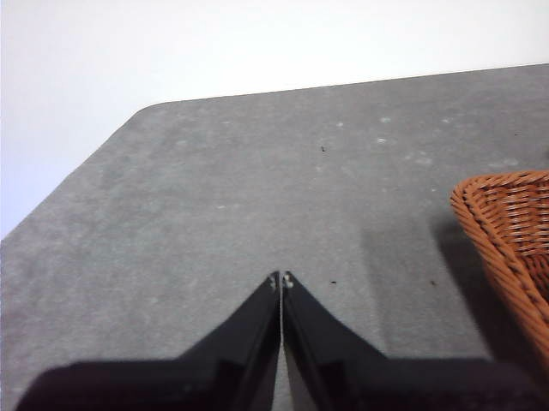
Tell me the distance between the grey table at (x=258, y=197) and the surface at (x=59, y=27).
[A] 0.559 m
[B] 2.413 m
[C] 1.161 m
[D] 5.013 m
[A]

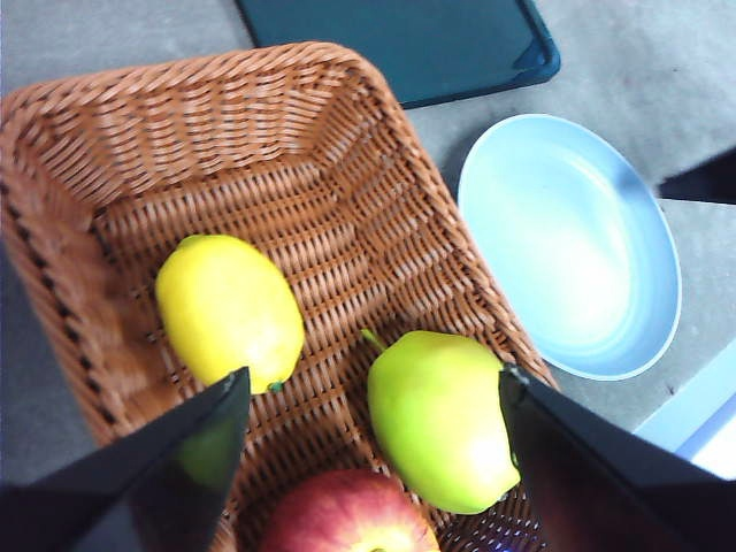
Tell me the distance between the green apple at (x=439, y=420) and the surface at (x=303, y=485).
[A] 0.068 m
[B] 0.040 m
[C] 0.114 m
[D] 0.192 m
[A]

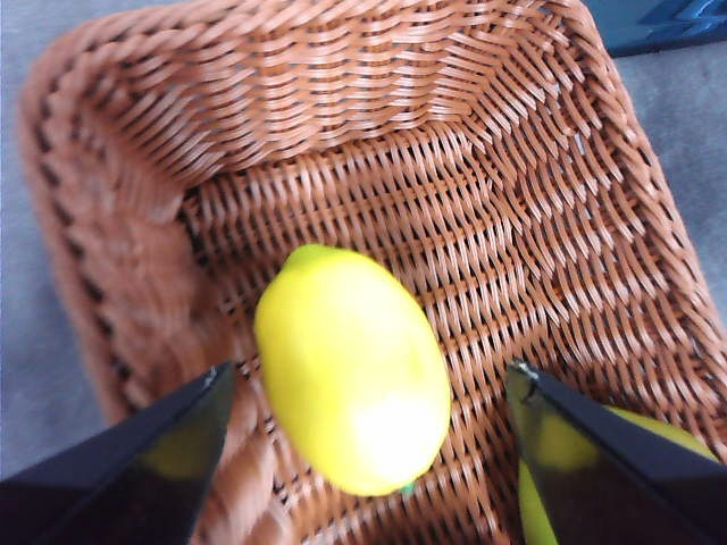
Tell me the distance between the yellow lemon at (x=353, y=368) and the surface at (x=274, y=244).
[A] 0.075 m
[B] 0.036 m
[A]

